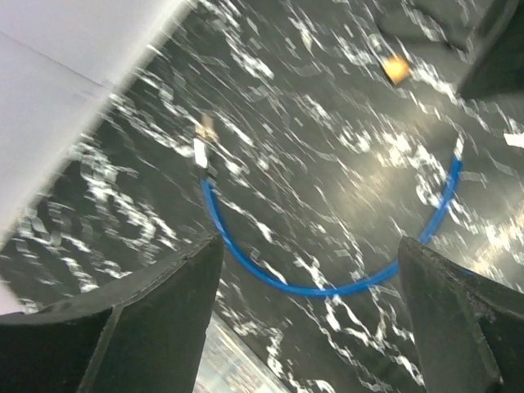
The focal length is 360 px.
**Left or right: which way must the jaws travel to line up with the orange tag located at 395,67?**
right

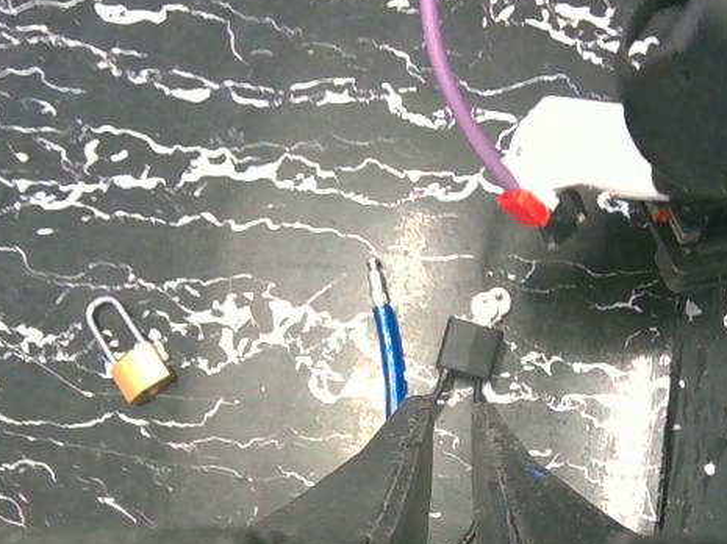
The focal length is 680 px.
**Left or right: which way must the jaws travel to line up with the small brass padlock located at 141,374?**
left

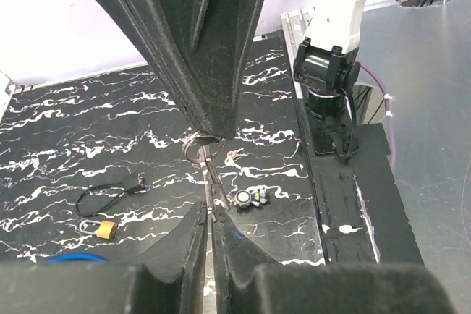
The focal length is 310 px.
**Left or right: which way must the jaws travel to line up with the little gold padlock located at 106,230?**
left

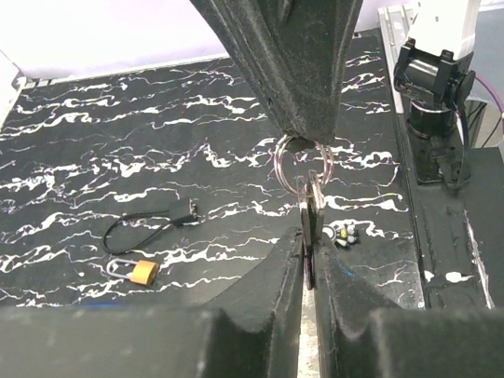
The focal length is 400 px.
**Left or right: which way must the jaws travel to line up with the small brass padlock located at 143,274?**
left

